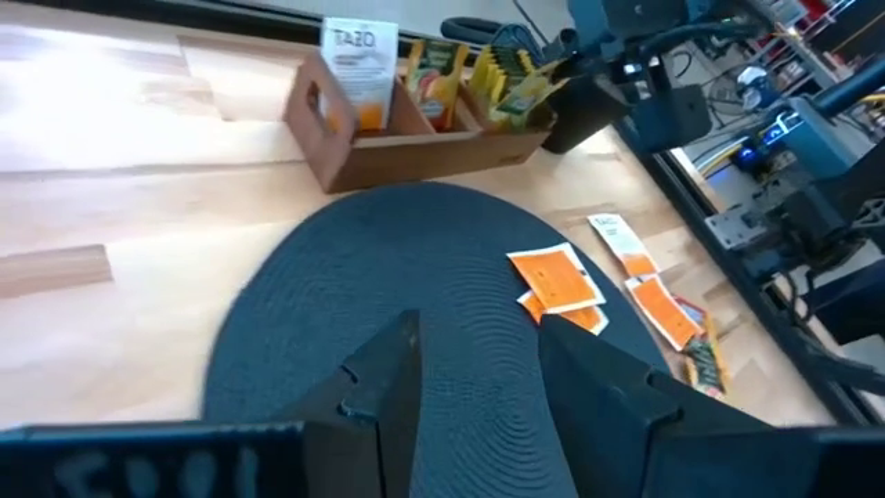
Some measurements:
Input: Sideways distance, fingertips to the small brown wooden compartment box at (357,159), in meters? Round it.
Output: It's 0.07 meters to the left.
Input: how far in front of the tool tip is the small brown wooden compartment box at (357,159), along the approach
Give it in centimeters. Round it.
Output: 21 centimeters in the pointing direction.
